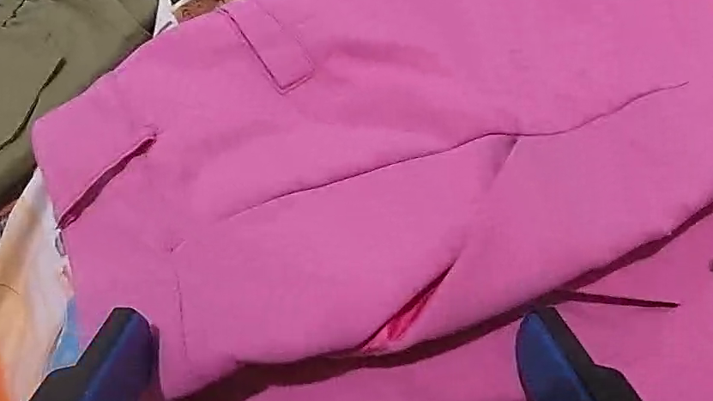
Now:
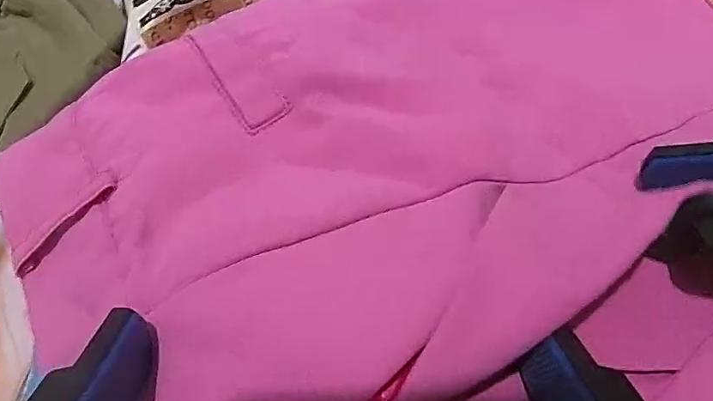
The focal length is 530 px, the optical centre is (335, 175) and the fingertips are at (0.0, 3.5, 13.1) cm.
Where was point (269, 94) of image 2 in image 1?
[298, 58]
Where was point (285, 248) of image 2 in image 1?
[313, 190]
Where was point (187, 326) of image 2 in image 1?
[217, 260]
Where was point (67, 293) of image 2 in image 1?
[108, 238]
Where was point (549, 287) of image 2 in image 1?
[561, 225]
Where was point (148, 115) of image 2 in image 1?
[185, 77]
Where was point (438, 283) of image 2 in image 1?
[456, 216]
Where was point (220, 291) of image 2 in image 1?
[251, 228]
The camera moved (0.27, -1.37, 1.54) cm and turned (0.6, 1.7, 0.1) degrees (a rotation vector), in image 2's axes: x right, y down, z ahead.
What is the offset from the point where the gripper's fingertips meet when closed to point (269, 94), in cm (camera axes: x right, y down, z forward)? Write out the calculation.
In image 1: (298, 58)
Lens distortion: too large to triangulate
Estimated depth ≈ 16.4 cm
Right of the camera = (x - centre x) * depth / focal length = (269 - 335) * 16.4 / 530 = -2.0 cm
Down from the camera = (y - centre y) * depth / focal length = (94 - 175) * 16.4 / 530 = -2.5 cm
Offset = (right, down, depth) - fingertips = (-2.0, -2.5, 16.4) - (0.0, 3.5, 13.1) = (-2.0, -6.0, 3.3) cm
Would the fingertips close on that exact spot? no
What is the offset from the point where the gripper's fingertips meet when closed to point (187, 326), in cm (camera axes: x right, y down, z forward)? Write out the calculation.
In image 1: (217, 260)
Lens distortion: too large to triangulate
Estimated depth ≈ 11.6 cm
Right of the camera ≈ -3.4 cm
Down from the camera ≈ 3.5 cm
Offset = (right, down, depth) - fingertips = (-3.4, 3.5, 11.6) - (0.0, 3.5, 13.1) = (-3.4, 0.0, -1.5) cm
Would the fingertips close on that exact spot? maybe
